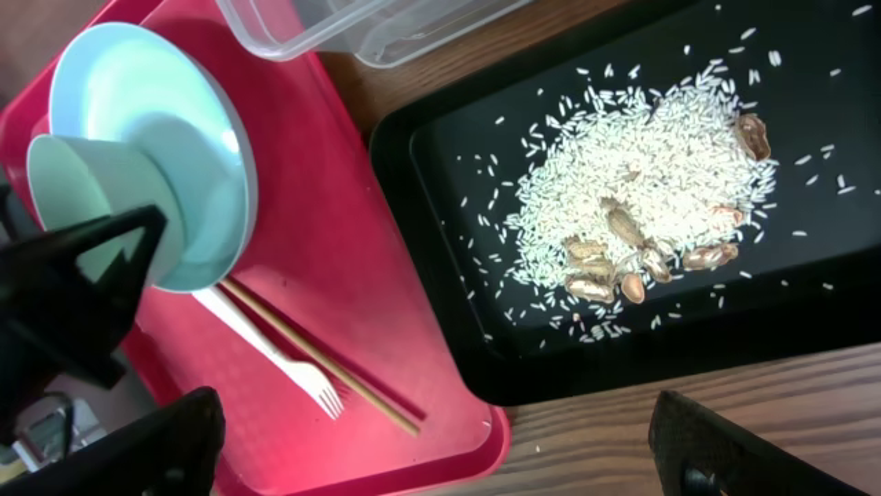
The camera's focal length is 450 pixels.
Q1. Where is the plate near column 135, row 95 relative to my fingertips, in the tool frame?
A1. Measured from the fingertips in the gripper's own frame, the plate near column 135, row 95 lies 8.5 inches left, 1.5 inches up and 10.2 inches forward.

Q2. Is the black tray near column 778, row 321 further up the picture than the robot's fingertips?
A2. Yes.

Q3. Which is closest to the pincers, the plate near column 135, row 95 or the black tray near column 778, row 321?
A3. The black tray is nearer.

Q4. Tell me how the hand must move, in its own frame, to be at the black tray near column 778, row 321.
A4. You'd move 7.4 inches right, 2.7 inches down and 5.3 inches forward.

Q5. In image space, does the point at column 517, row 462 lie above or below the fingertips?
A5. In the image, the point at column 517, row 462 is below the fingertips.

